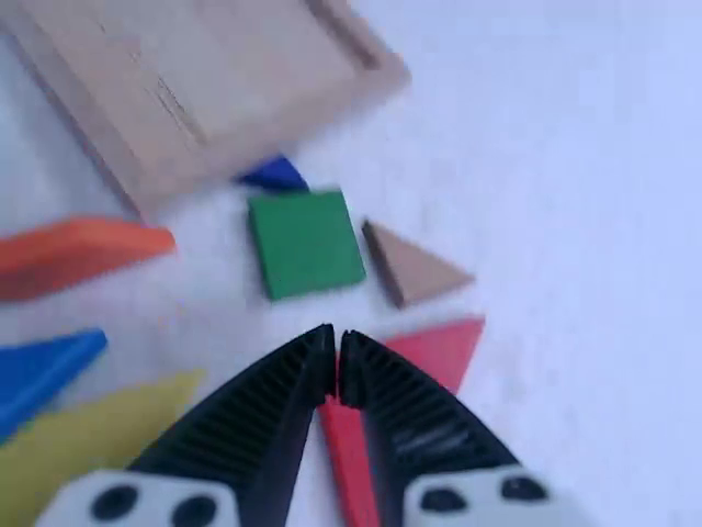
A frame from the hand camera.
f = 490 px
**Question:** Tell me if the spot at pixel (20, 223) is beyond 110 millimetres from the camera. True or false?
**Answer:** true

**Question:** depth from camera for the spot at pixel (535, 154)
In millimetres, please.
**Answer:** 210 millimetres

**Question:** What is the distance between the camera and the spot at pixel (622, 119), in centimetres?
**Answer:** 23.4 centimetres

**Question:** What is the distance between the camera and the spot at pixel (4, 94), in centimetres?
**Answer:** 16.1 centimetres

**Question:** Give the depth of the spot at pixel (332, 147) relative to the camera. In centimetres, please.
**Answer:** 18.7 centimetres

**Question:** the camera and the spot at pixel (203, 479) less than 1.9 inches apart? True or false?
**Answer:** false

